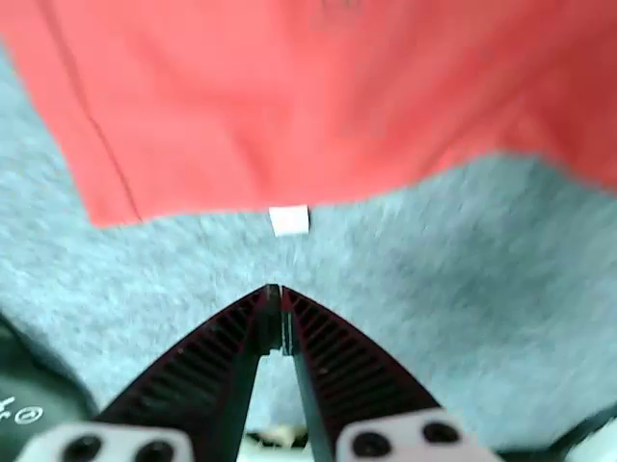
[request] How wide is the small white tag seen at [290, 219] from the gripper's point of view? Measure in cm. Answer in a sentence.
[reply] Measured across, the small white tag seen at [290, 219] comes to 1.6 cm.
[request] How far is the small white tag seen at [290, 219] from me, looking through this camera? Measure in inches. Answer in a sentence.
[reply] The camera sees the small white tag seen at [290, 219] at a depth of 6.9 in.
